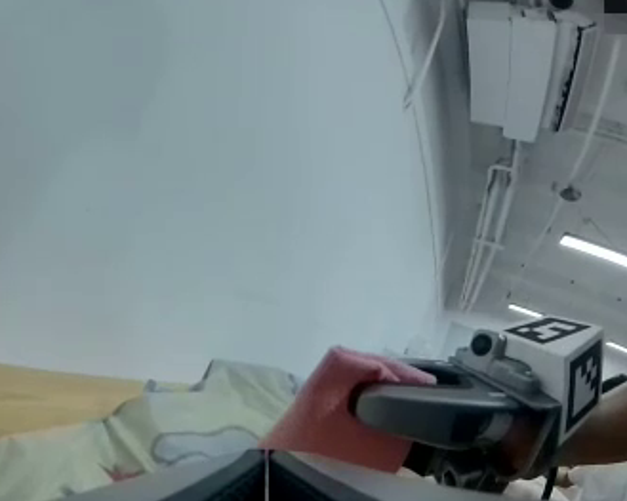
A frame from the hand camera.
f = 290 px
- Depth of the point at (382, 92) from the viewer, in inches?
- roughly 42.7 in
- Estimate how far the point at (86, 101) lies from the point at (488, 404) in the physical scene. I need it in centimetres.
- roughly 52.8 cm
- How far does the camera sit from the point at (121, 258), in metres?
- roughly 0.389 m
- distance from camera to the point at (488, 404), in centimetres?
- roughly 14.4 cm
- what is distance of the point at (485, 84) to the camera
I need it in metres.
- roughly 1.784 m
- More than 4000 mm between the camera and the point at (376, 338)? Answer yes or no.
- no
